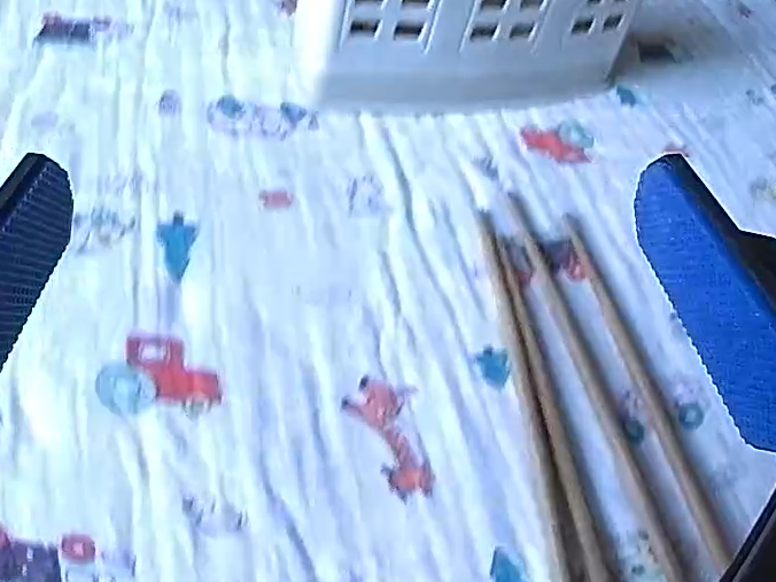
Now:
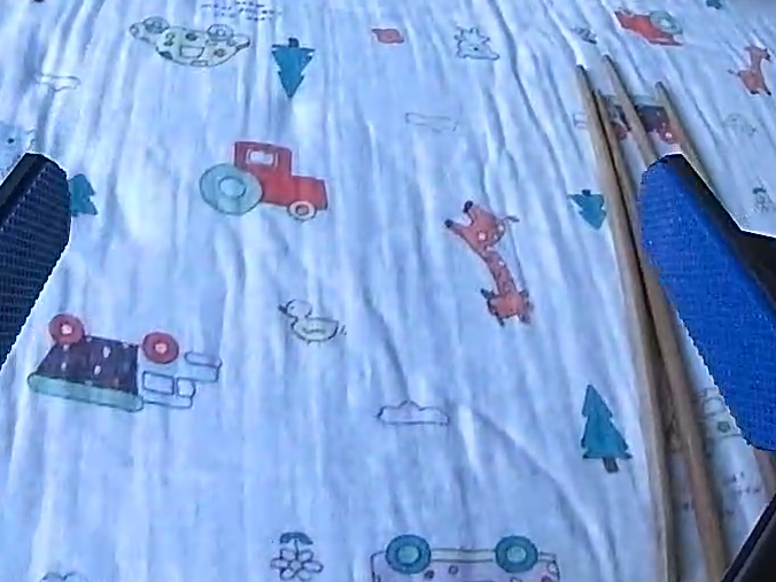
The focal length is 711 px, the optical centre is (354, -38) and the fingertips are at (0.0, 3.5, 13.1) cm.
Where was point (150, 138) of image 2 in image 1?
[45, 338]
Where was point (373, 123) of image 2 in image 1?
[263, 304]
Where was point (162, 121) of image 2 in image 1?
[55, 318]
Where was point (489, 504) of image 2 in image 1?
out of view
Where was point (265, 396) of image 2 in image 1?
out of view
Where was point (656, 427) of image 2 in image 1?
[566, 580]
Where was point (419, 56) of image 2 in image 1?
[309, 220]
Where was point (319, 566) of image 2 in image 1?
out of view
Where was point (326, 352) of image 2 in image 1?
[232, 543]
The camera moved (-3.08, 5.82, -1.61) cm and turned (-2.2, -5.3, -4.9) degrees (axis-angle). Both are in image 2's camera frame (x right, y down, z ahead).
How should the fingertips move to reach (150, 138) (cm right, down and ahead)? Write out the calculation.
Match in image 1: (45, 338)
Lens distortion: too large to triangulate
Depth by eye ≈ 25.5 cm
Right of the camera ≈ -7.7 cm
Down from the camera ≈ 6.6 cm
Offset = (right, down, depth) - fingertips = (-7.7, 6.6, 25.5) - (0.0, 3.5, 13.1) = (-7.7, 3.1, 12.4) cm
Between the fingers? no
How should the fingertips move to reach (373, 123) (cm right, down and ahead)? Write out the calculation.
Match in image 1: (263, 304)
Lens distortion: too large to triangulate
Depth by eye ≈ 28.4 cm
Right of the camera = (x - centre x) × depth / focal length = (373 - 354) × 28.4 / 711 = 0.8 cm
Down from the camera = (y - centre y) × depth / focal length = (123 - (-38)) × 28.4 / 711 = 6.4 cm
Offset = (right, down, depth) - fingertips = (0.8, 6.4, 28.4) - (0.0, 3.5, 13.1) = (0.8, 2.9, 15.3) cm
Between the fingers? no
